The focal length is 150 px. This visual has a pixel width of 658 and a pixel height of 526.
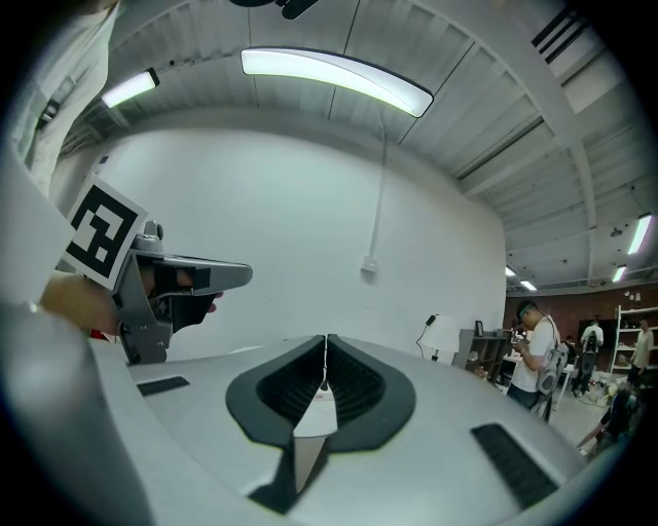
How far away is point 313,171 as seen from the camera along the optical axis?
3.313 ft

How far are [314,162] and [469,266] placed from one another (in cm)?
159.6

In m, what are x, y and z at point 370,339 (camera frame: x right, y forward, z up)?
(0.261, 0.891, -0.487)

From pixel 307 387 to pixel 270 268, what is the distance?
2.766 feet

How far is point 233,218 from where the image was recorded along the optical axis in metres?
0.87

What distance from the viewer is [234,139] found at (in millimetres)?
957

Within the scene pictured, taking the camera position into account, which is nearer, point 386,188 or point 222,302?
point 222,302

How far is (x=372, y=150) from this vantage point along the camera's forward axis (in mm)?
1138

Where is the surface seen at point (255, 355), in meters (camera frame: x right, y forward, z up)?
(-0.041, 0.074, -0.053)

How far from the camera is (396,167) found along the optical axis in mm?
1149

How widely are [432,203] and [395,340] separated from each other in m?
1.15

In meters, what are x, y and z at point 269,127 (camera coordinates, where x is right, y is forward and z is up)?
(-0.497, 1.022, 1.131)

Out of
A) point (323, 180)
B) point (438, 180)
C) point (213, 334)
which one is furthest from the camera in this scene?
point (438, 180)

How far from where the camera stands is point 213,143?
922 mm

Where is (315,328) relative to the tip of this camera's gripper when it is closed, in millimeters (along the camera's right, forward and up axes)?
(-72, 744, -331)

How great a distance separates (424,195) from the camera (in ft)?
3.77

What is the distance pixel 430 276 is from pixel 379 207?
63.9 cm

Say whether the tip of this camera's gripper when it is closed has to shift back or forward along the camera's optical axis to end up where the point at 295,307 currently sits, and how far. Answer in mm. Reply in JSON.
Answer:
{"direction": "forward", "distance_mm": 746}

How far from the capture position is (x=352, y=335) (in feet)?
2.88

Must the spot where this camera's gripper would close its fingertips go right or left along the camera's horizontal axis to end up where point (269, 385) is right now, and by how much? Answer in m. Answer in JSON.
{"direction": "left", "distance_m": 0.020}

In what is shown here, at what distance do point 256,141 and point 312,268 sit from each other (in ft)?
3.63

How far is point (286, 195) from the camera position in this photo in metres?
0.95

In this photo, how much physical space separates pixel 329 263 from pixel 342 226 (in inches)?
10.12

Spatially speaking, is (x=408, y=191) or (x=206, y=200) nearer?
(x=206, y=200)

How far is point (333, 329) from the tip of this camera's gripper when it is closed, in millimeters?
836

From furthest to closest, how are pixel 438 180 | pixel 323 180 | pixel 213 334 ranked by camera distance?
pixel 438 180, pixel 323 180, pixel 213 334
